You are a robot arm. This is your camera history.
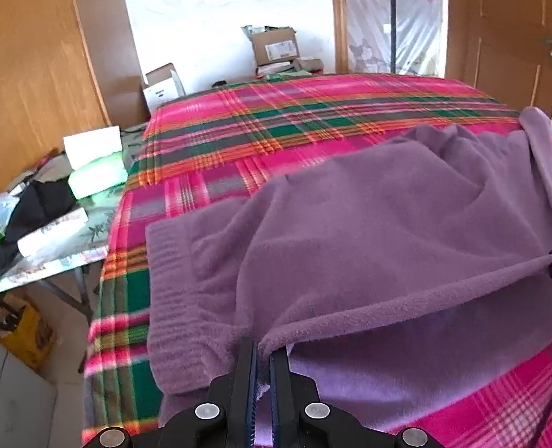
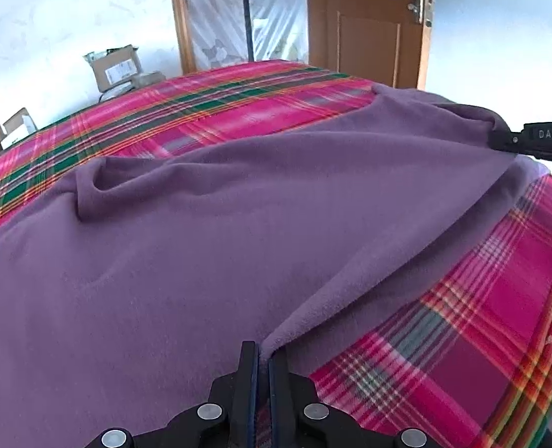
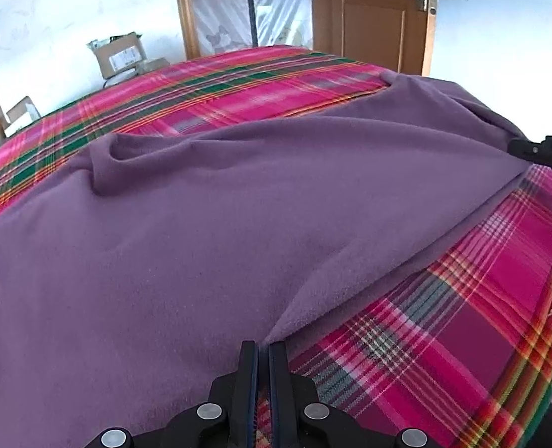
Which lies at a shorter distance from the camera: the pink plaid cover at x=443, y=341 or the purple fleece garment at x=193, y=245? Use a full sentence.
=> Checking the pink plaid cover at x=443, y=341 against the purple fleece garment at x=193, y=245, the one with less depth is the pink plaid cover.
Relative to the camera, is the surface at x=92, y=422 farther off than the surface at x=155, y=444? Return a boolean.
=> true
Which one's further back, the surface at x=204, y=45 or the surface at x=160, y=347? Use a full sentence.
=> Between the surface at x=204, y=45 and the surface at x=160, y=347, the one lying at greater depth is the surface at x=204, y=45.
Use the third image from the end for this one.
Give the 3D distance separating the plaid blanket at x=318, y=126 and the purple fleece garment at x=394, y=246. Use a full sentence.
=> The plaid blanket at x=318, y=126 and the purple fleece garment at x=394, y=246 sit about 10.5 in from each other.
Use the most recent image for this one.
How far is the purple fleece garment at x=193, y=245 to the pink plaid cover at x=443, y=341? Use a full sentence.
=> Taking depth into account, the purple fleece garment at x=193, y=245 and the pink plaid cover at x=443, y=341 are 5.1 in apart.
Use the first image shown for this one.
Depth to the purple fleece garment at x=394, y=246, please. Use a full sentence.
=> Measured from the camera, the purple fleece garment at x=394, y=246 is 6.4 in away.
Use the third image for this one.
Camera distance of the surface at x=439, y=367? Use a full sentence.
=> From where the picture was taken, the surface at x=439, y=367 is about 4.5 in away.
